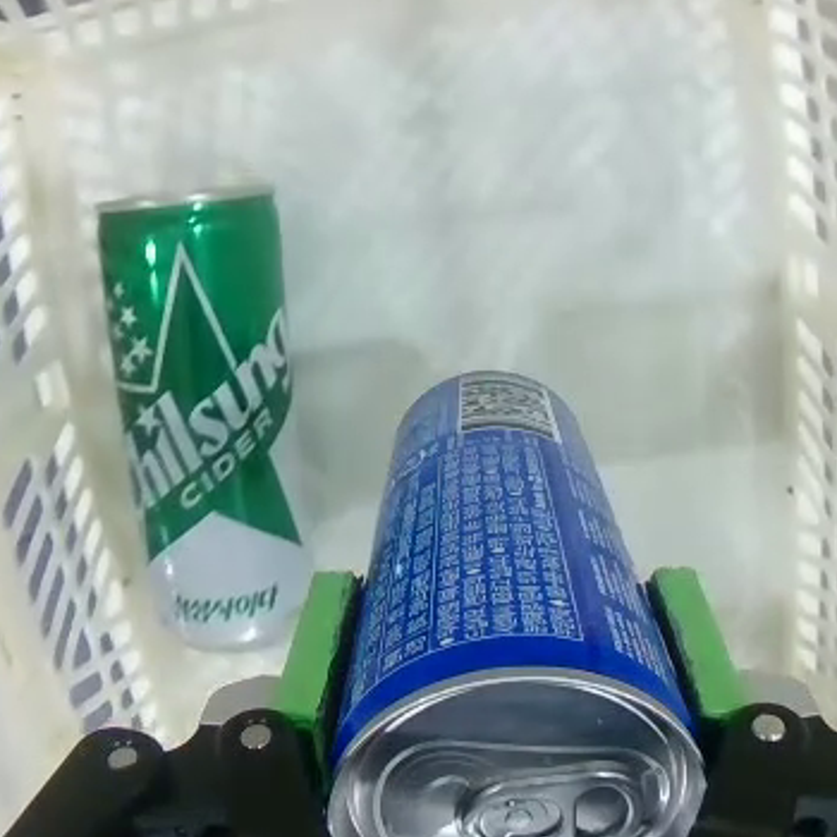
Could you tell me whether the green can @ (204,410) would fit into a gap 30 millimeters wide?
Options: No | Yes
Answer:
No
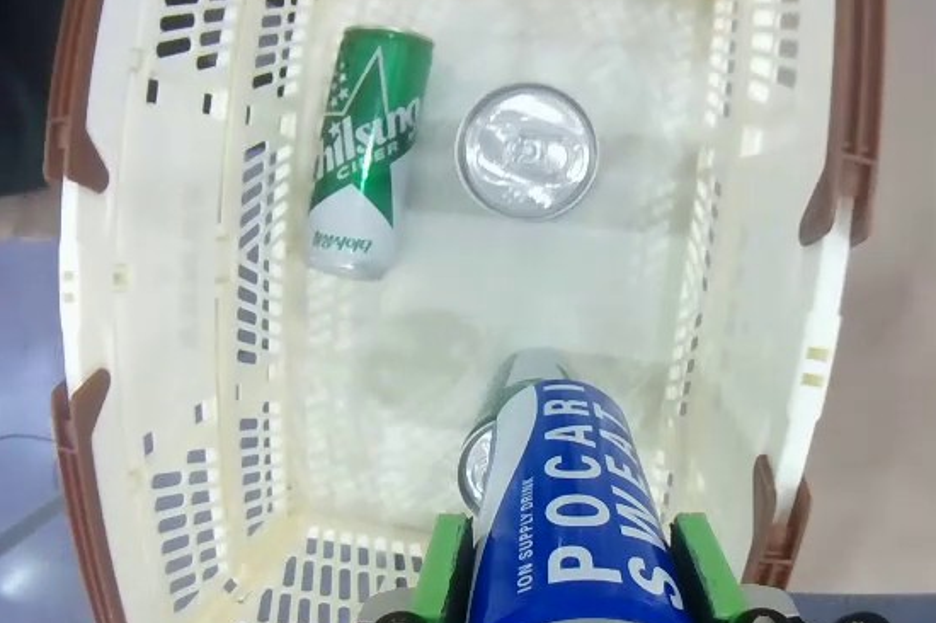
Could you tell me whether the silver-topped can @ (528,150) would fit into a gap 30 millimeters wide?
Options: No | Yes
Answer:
No
